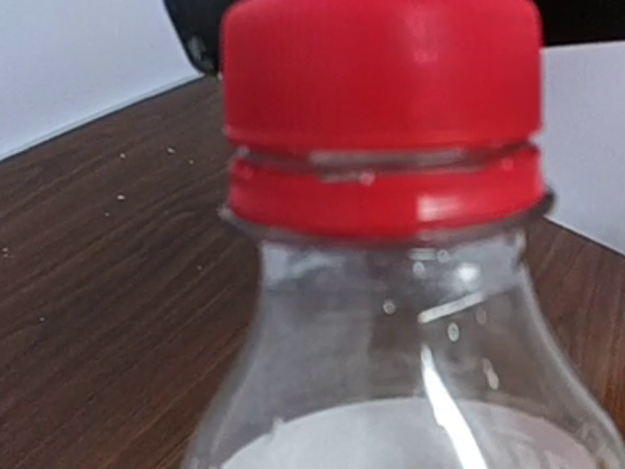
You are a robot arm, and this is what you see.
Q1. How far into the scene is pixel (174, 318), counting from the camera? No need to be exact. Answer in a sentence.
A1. The depth is 46 cm.

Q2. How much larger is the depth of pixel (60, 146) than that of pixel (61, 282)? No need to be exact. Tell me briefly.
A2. 17 cm farther.

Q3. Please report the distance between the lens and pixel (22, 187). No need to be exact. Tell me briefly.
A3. Somewhere near 56 cm.

